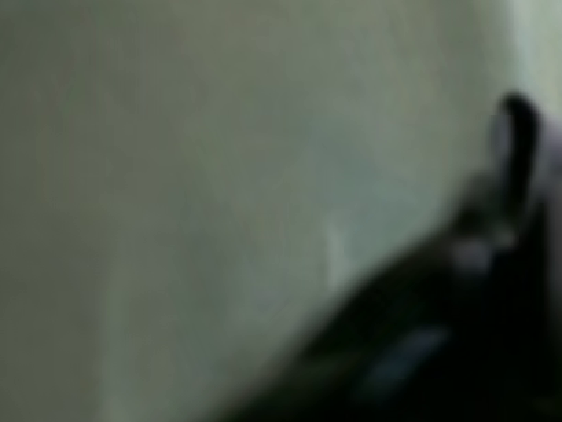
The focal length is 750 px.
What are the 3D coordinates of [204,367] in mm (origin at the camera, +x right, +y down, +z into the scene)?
(-15, 35, 176)

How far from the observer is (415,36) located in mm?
191

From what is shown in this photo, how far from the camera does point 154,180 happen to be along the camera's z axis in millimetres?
188

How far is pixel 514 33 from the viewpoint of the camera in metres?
0.188

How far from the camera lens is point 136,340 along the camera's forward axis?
7.05 inches

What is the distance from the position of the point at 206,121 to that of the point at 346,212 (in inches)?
1.50

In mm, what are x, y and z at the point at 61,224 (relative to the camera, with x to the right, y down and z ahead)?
(-45, 4, 188)

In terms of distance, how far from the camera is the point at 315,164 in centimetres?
18.5

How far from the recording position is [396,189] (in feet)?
0.595

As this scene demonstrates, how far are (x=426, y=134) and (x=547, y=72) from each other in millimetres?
36

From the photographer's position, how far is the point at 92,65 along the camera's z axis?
197 mm

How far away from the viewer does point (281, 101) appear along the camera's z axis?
0.623 feet

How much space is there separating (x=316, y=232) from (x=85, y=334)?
0.173 feet

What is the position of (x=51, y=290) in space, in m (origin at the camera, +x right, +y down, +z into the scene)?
(-0.046, 0.018, 0.184)

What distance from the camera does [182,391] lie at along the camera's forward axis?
175 mm
